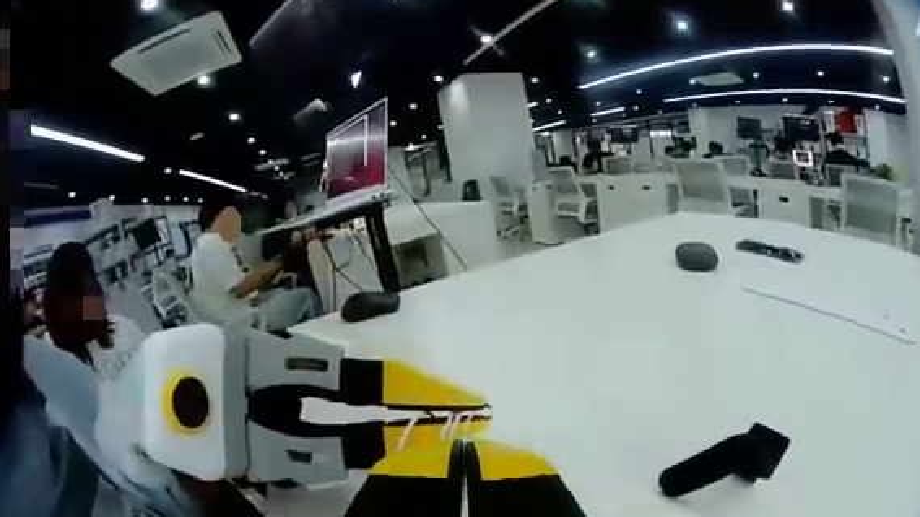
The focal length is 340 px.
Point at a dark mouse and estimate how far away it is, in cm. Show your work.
Location: (366, 304)
Opposite edges: (343, 306), (399, 306)
Size in the image = 399 - 343 = 56 px
Physical size ≈ 9.0 cm
Distance = focal length · physical size / size in the image = 340 · 9.0 / 56 = 54.6 cm
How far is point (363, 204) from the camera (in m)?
0.73
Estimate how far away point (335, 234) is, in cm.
180.2
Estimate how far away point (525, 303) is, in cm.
47.6
